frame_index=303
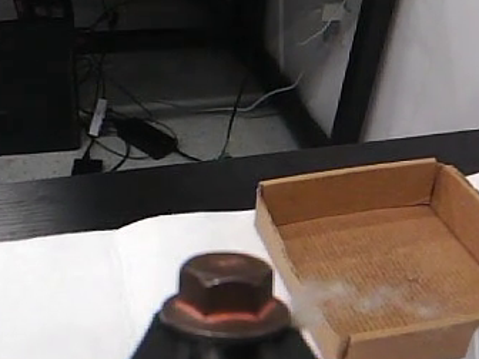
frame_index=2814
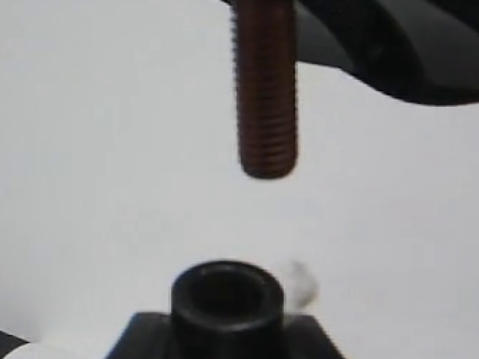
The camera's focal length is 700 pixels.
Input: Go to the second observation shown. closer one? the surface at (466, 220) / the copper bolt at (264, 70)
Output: the copper bolt at (264, 70)
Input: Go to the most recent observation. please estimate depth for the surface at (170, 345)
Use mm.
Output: 106 mm
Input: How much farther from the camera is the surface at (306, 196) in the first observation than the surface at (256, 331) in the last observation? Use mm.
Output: 434 mm
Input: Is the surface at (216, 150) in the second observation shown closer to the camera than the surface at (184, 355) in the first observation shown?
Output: no
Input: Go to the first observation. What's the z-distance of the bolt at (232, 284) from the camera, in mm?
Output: 108 mm
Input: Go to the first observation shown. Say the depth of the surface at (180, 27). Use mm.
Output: 2333 mm
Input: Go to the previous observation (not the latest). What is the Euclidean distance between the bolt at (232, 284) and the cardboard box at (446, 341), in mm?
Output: 361 mm
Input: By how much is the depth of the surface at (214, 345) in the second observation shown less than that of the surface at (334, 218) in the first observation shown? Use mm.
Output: 451 mm
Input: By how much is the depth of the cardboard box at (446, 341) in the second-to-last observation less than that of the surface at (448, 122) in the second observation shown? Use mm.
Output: 159 mm
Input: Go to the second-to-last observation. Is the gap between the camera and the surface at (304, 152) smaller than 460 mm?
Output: no
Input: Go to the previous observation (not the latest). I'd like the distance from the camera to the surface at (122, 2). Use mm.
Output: 2479 mm
